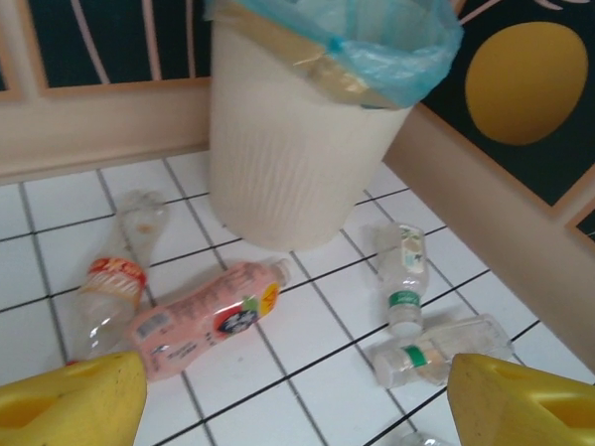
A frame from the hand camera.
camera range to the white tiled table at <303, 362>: 17.9 in
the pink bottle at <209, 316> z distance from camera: 15.8 in
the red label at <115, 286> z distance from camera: 15.6 in
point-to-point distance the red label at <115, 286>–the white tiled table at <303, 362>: 8.8 in
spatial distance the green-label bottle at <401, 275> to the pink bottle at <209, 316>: 10.1 in
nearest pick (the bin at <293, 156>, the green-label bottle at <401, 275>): the bin
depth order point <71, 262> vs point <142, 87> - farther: point <142, 87>
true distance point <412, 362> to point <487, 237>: 14.3 in
